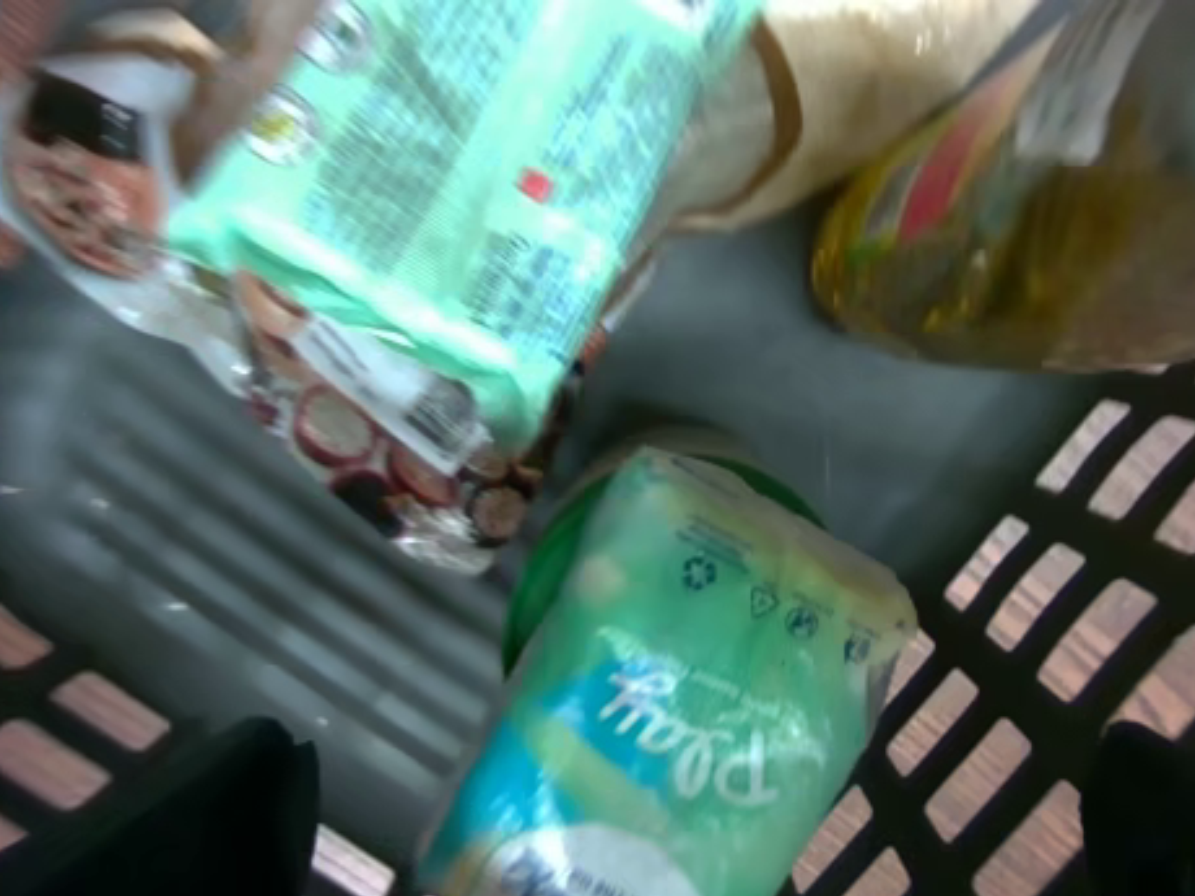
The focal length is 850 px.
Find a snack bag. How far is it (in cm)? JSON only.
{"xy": [653, 783], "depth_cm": 12.1}
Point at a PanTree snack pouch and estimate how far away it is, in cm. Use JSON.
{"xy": [427, 190], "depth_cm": 15.8}
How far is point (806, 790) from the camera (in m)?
0.122
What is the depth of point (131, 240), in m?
0.191
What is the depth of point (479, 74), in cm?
16.0
